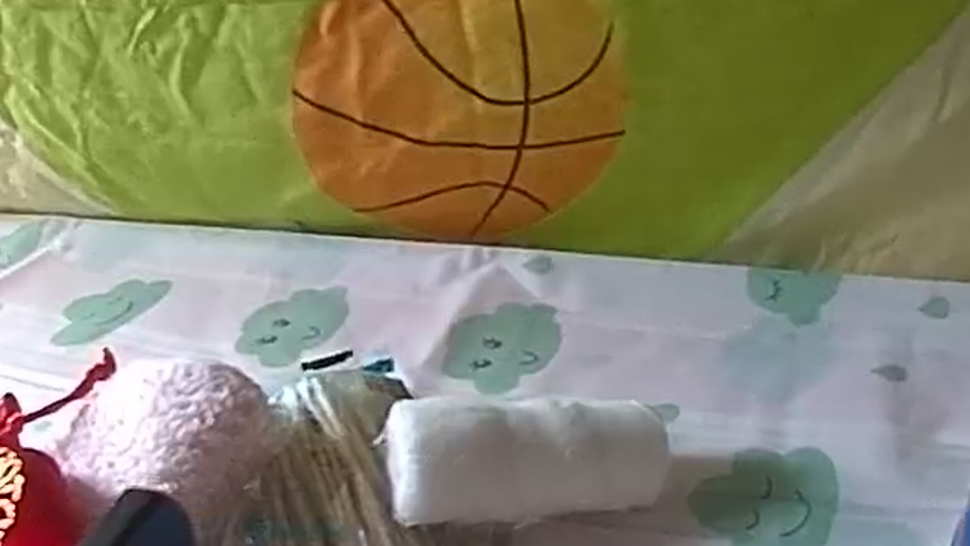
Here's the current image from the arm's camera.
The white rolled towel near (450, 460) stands 3.9 cm high.
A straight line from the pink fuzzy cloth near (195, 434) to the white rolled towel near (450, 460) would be 6.9 cm long.
